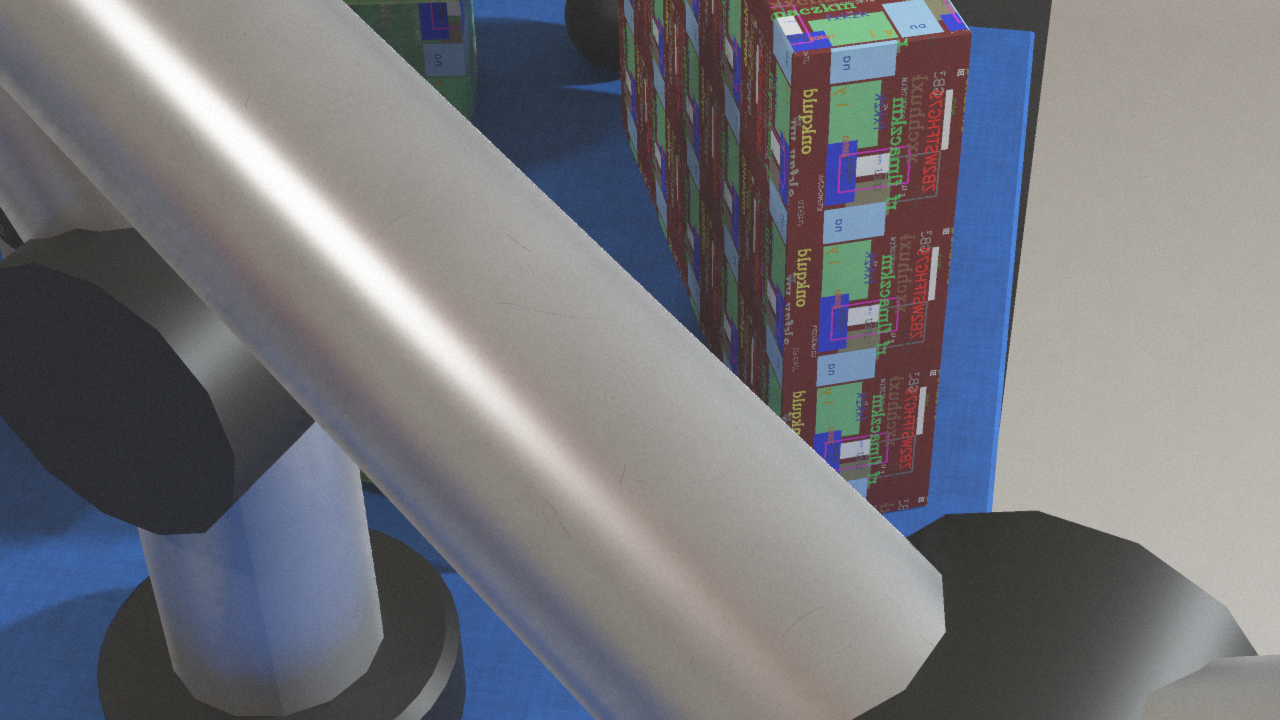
Depth reading at pixel (675, 295)? Give it in mm.
836
How far into the scene is the box located at (811, 206), counting from the camera? Give it in mm.
637
Which is further into the scene, pixel (1101, 110) or pixel (379, 689)?
pixel (1101, 110)
nearer the camera? pixel (335, 37) or pixel (871, 172)
pixel (335, 37)
What distance is pixel (924, 361) from the camera at? Give it in mm.
689
Estimate the distance that separates pixel (675, 295) and the box located at (811, 206). Give it in mm.
204
i need the depth for pixel (874, 469)
Give it in mm.
717
how far is pixel (924, 361) from pixel (874, 469) in real life
Give it in mm.
49
